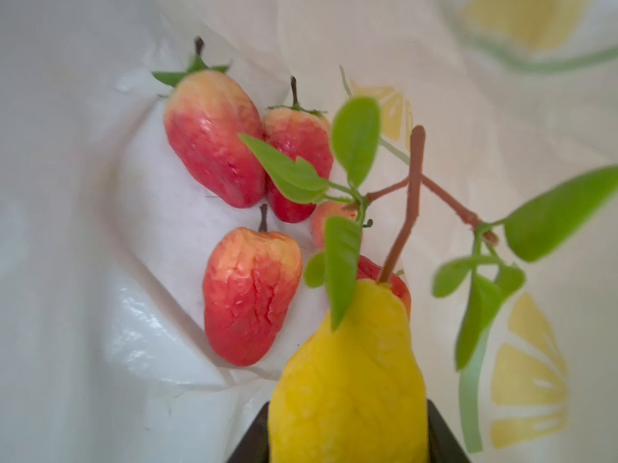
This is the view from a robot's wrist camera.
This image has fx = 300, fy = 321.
further back: the yellow pear at (348,433) or the red fruit at (251,277)	red fruit
required jaw opening for the red fruit at (251,277) (cm)	4.8
